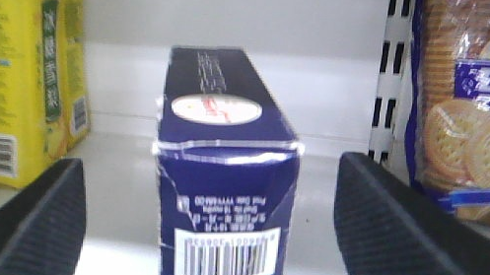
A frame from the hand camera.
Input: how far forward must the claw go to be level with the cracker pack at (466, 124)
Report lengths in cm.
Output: 18.6 cm
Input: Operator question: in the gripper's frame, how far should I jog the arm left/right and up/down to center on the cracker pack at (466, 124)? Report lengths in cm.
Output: 17.1 cm to the right / 8.0 cm down
